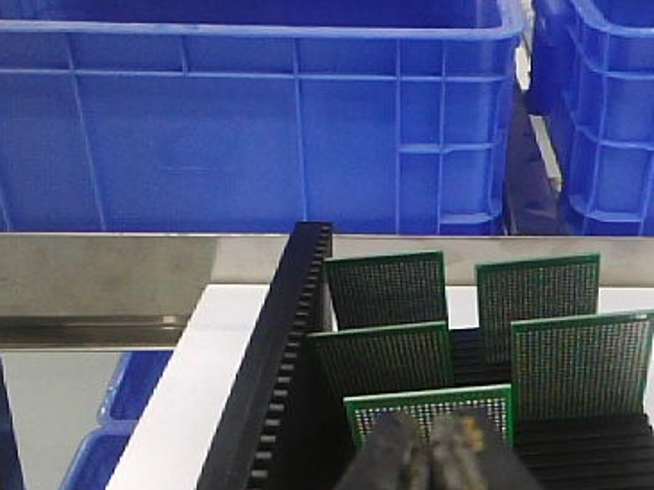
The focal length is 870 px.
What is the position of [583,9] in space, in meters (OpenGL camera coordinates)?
(0.170, 0.156, -0.574)

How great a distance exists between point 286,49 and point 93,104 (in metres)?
0.131

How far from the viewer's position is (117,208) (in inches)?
24.64

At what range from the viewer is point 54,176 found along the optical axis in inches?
24.24

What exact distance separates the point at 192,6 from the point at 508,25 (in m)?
0.394

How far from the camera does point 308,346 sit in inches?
14.64

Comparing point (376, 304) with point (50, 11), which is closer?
point (376, 304)

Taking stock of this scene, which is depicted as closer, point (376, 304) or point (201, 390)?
point (376, 304)

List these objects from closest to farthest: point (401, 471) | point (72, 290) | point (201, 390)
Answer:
point (401, 471) → point (201, 390) → point (72, 290)

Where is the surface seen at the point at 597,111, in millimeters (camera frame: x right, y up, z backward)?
(180, 89, -572)

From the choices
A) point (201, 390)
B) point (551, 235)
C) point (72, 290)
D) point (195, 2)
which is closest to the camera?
point (201, 390)

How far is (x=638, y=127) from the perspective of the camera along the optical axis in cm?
56.6

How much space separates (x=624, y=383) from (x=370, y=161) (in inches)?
10.36

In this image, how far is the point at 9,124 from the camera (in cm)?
59.8

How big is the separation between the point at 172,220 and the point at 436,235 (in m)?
0.185

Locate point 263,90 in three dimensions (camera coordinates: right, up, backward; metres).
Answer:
(-0.040, 0.098, -0.571)

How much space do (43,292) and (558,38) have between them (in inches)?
16.58

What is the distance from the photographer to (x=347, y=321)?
1.499 ft

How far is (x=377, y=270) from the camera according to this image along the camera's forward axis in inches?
17.25

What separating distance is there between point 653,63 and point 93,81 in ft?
1.158

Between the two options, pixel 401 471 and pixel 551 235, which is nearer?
pixel 401 471

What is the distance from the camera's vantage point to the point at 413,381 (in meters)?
0.400

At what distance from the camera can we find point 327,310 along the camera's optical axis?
449 millimetres
